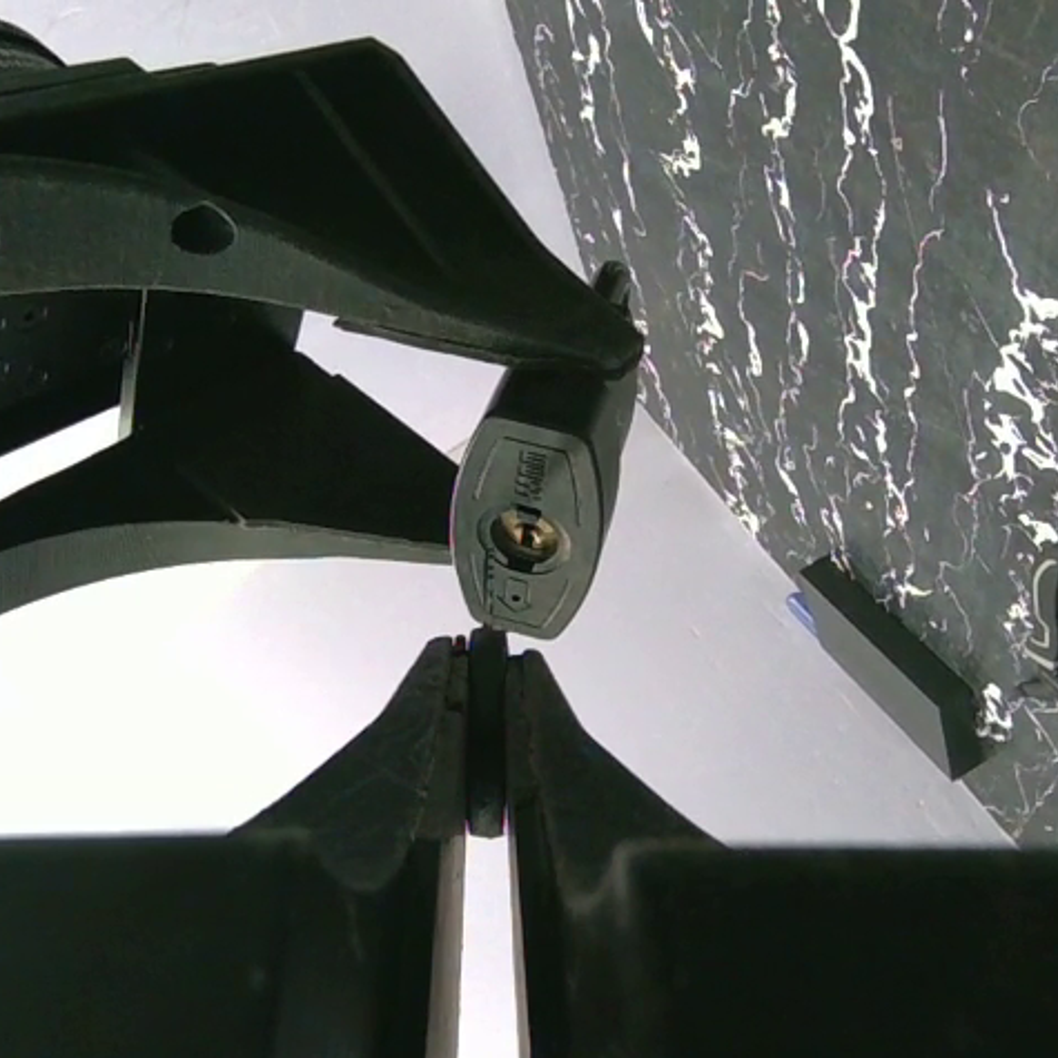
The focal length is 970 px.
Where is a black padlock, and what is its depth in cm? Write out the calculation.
Position in the image: (535, 495)
Opposite edges: (459, 475), (614, 507)
Apparent size = sqrt((614 - 459)**2 + (507 - 475)**2) = 158 px
Actual size ~ 2.8 cm
Distance = focal length * actual size / apparent size = 970 * 2.8 / 158 = 17.2 cm
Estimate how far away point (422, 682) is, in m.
0.121
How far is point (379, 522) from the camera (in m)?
0.211
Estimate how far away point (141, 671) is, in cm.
101.2
